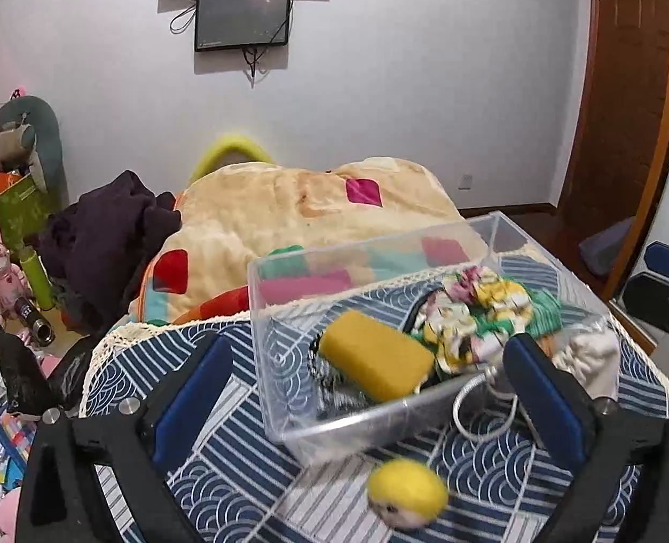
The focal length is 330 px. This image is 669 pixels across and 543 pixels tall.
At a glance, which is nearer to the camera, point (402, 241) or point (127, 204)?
point (402, 241)

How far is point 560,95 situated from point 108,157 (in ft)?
8.574

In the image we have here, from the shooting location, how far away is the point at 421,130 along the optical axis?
4.945 ft

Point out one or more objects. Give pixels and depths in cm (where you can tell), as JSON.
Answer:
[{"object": "blue patterned cloth", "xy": [241, 496], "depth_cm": 18.0}, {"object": "clear bin", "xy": [315, 427]}]

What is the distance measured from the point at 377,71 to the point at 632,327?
1.612m

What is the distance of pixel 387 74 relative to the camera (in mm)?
1301

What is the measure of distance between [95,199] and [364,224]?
60.4cm

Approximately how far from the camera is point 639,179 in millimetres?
1214

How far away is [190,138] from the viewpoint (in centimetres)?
126.7

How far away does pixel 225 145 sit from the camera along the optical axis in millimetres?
1310

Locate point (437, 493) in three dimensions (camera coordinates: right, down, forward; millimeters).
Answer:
(52, 124, 143)

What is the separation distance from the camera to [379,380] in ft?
0.591

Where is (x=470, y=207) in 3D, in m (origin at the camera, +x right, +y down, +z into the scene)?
(0.832, -0.389, 1.866)

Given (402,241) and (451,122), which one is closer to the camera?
(402,241)

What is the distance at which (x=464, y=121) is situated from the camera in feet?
4.987

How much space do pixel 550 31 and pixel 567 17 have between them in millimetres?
228

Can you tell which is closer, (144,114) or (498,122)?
(144,114)

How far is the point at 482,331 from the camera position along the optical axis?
7.13 inches
